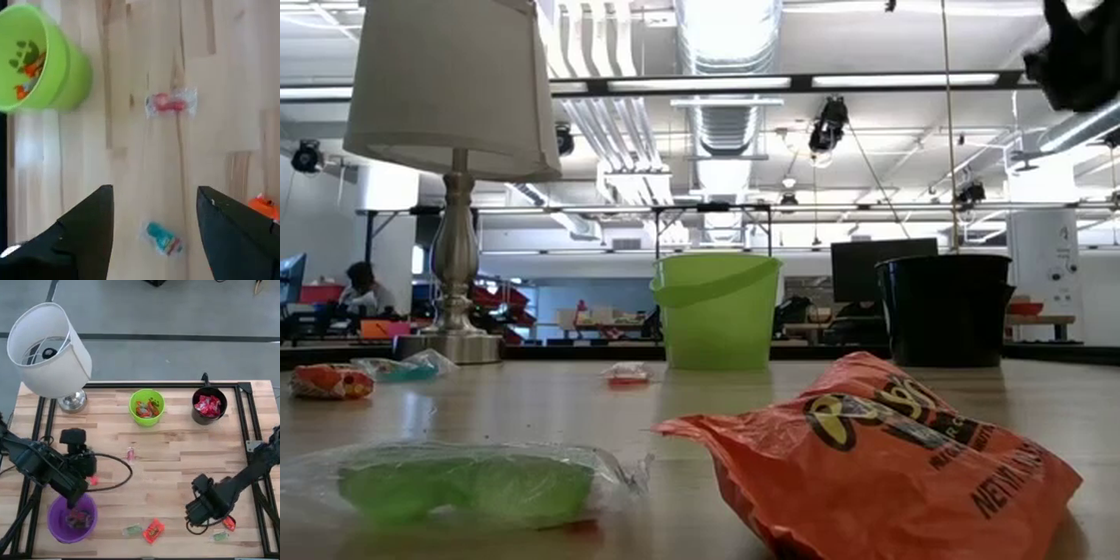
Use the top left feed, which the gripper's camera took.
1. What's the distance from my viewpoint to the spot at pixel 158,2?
42 centimetres or so.
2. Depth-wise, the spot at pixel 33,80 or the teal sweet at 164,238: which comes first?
It's the teal sweet at 164,238.
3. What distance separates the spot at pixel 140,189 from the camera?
It's about 41 centimetres away.
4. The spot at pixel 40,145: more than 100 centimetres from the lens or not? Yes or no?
No.
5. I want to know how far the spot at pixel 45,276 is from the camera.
Approximately 4 centimetres.
